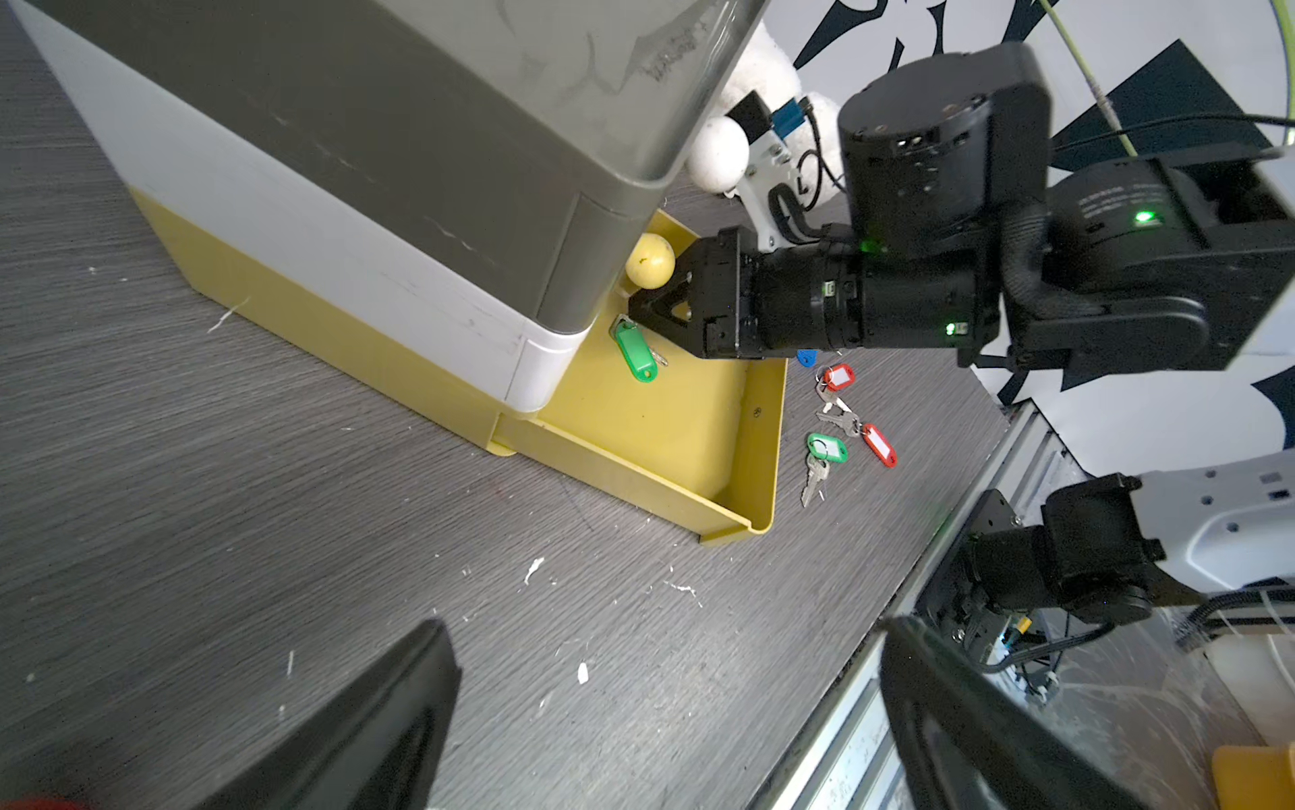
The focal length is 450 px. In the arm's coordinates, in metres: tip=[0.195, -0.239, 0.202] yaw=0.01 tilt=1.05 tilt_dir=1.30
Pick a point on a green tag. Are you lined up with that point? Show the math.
Green tag: at (645, 358)
Going straight down, the gripper lands at: (506, 657)
Gap right in the image ≈ 0.071 m
Gap up in the image ≈ 0.188 m
Image right, in the arm's axes = (cos(yaw), sin(yaw)) = (cos(0.01), sin(0.01)) = (1.000, 0.010)
Image up, in the arm's axes = (-sin(yaw), cos(yaw)) = (-0.010, 1.000)
Move = gap right · image right + gap up · image up = 0.071 · (1.000, 0.010) + 0.188 · (-0.010, 1.000) = (0.069, 0.189) m
New position = tip + move = (0.195, -0.239) + (0.069, 0.189) = (0.264, -0.050) m
Length of the move = √(0.069² + 0.189²) = 0.201 m
Lined up (within 0.02 m)? 0.201 ≥ 0.02, so no
